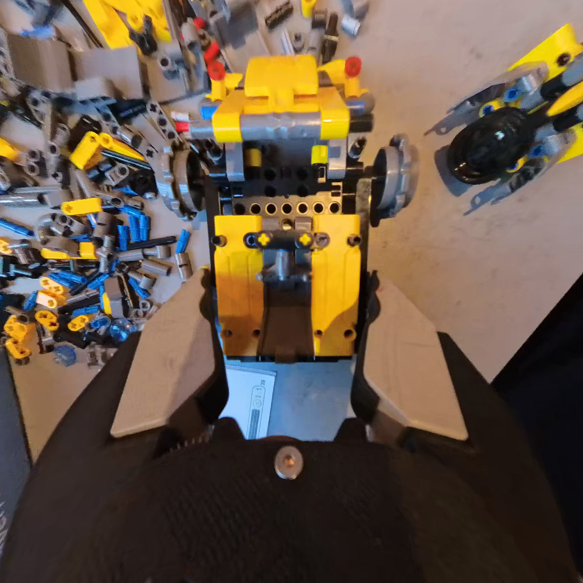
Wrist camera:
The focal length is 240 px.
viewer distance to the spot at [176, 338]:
0.08 m.
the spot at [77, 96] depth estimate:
0.13 m.
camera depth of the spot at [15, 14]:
0.14 m.
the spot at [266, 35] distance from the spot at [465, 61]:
0.11 m.
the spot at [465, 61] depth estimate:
0.14 m.
